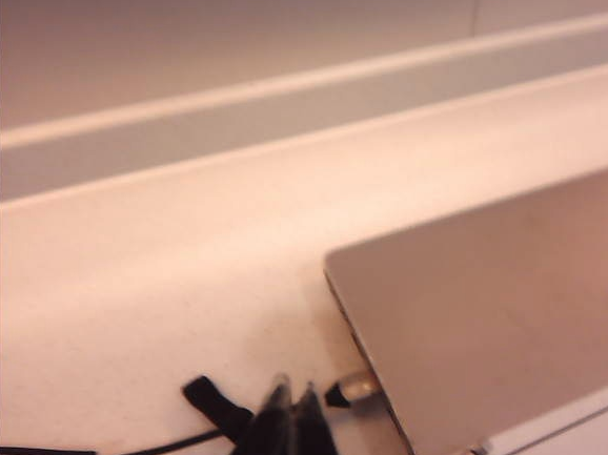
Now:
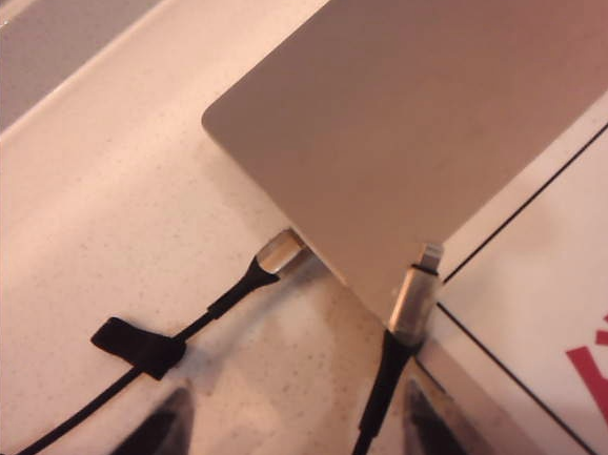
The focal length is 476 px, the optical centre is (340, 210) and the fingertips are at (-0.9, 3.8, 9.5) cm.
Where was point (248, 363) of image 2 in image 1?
out of view
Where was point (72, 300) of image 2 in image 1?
[165, 343]
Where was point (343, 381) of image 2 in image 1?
out of view
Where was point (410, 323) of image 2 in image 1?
out of view
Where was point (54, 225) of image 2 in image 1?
[164, 274]
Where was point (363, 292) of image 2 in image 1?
[421, 452]
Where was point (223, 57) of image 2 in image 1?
[341, 206]
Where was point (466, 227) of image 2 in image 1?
[506, 435]
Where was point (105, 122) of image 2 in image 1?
[230, 209]
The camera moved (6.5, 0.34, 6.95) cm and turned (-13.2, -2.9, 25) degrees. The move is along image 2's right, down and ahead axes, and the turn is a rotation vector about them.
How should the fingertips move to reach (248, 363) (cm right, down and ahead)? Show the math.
Match in image 1: out of view, so can't triangulate
Depth by eye ≈ 16.7 cm
Right of the camera = (x - centre x) × depth / focal length = (248 - 340) × 16.7 / 476 = -3.2 cm
Down from the camera = (y - centre y) × depth / focal length = (363 - 210) × 16.7 / 476 = 5.4 cm
From the fingertips = (right, down, depth) - fingertips = (-3.2, 5.4, 16.7) - (-0.9, 3.8, 9.5) = (-2.3, 1.6, 7.2) cm
Between the fingers? no
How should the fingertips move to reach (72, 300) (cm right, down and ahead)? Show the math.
Match in image 1: (165, 343)
Lens distortion: small
Corrected for the turn = (165, 343) rotated by (13.2, 2.9, -25) degrees = (244, 284)
Parallax in x = 244 - 72 = 172 px
Pixels from centre = 244 - 340 = -96 px
Depth = (focal length × move right - pixels from centre × move ahead) / parallax = (476 × 6.5 - (-96) × 6.95) / 172 = (3094 - (-667.2)) / 172 = 3761.2 / 172 = 21.9 cm
Right of the camera = (x - centre x) × depth / focal length = (72 - 340) × 21.9 / 476 = -12.3 cm
Down from the camera = (y - centre y) × depth / focal length = (300 - 210) × 21.9 / 476 = 4.1 cm
From the fingertips = (right, down, depth) - fingertips = (-12.3, 4.1, 21.9) - (-0.9, 3.8, 9.5) = (-11.4, 0.3, 12.4) cm
Between the fingers? no
